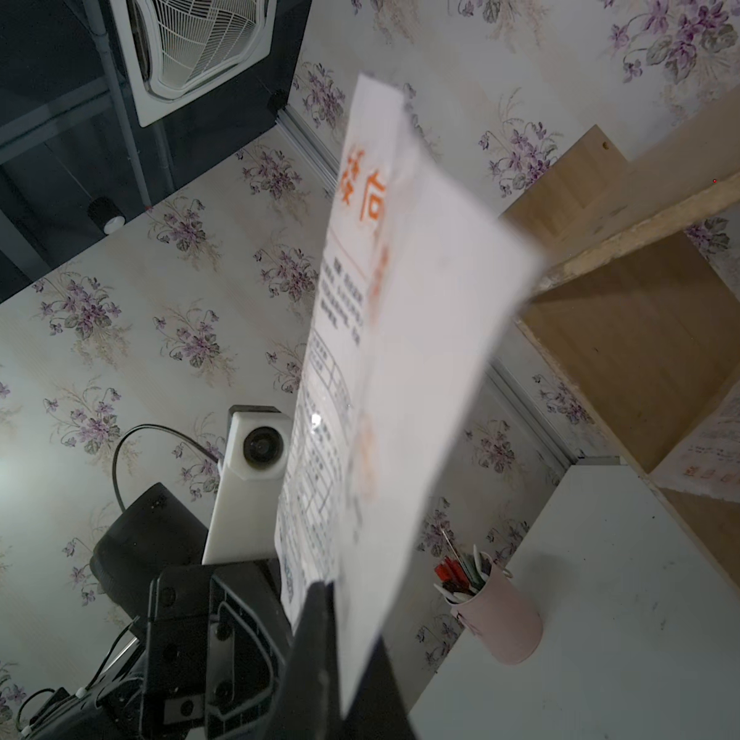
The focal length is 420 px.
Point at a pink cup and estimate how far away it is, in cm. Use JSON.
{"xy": [499, 615], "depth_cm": 59.8}
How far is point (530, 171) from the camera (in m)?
0.61
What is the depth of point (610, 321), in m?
0.40
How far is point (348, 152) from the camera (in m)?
0.10
